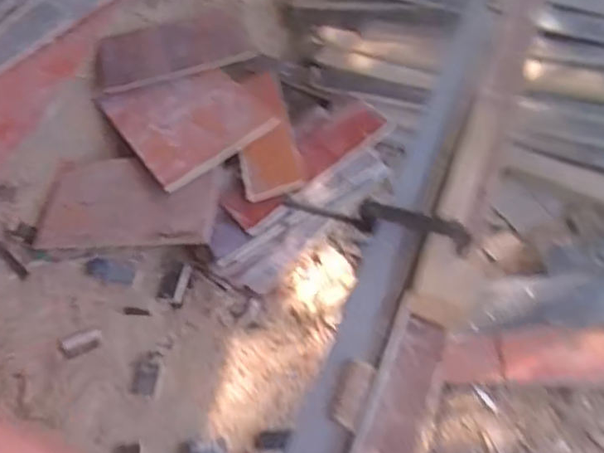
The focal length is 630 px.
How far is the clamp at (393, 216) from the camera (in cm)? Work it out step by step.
Endpoints: (284, 199), (471, 239)
Physical span ≈ 21.7 cm
Span in pixels = √((471 - 284)² + (239 - 199)²) = 191 px
Depth = focal length · physical span / span in pixels = 630 · 21.7 / 191 = 71.6 cm
